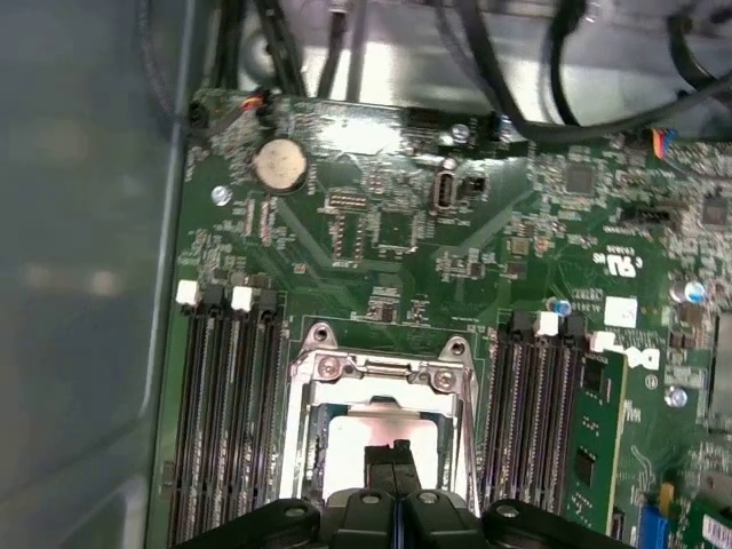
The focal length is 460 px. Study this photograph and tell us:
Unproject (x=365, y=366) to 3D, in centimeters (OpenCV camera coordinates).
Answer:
(0.1, 3.5, 18.0)

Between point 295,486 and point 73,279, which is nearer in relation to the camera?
point 73,279

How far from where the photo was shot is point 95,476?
0.480ft

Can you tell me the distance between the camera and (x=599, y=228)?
7.36 inches

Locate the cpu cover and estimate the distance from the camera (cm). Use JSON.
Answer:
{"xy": [378, 372], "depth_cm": 18.0}

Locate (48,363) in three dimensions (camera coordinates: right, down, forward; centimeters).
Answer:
(-8.3, 2.2, 11.8)

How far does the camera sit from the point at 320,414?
181 millimetres

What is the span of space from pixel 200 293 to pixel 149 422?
0.057 meters

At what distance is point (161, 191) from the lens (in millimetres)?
173

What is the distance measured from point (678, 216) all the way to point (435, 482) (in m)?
0.147

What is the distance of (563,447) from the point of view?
0.181 meters

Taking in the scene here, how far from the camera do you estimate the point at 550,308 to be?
0.610 feet

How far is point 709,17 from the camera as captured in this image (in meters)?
0.202

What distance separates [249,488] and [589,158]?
0.639 ft

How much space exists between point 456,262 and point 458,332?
2.9cm

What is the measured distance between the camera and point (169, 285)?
183 millimetres

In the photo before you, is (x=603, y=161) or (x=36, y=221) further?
(x=603, y=161)

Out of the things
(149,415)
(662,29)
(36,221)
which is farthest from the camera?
(662,29)
